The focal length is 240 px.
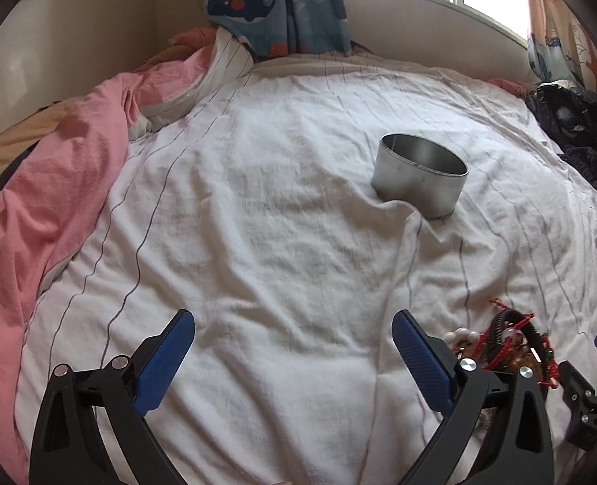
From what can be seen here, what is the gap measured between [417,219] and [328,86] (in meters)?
0.541

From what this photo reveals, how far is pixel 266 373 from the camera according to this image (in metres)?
0.109

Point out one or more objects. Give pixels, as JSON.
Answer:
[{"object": "crumpled pink cotton blanket", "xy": [43, 207]}]

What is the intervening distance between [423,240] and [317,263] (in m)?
0.081

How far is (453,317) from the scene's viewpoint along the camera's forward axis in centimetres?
13.6

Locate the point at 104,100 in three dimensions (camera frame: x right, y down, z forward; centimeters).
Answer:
(-26.2, -19.6, 20.8)

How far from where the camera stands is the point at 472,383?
52 millimetres

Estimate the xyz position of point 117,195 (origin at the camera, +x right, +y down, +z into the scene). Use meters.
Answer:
(-0.204, -0.054, 0.217)

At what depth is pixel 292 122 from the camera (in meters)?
0.326

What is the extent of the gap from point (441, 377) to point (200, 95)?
61.7 cm

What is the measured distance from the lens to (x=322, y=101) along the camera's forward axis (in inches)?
16.97

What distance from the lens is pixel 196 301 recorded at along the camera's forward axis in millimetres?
148

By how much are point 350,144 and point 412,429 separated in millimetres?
288

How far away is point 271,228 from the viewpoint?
7.21 inches

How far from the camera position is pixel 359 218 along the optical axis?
183 millimetres

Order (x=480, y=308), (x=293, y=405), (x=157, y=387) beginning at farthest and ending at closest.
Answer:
(x=480, y=308) > (x=293, y=405) > (x=157, y=387)

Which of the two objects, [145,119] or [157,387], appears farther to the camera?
[145,119]

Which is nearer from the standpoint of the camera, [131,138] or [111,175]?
[111,175]
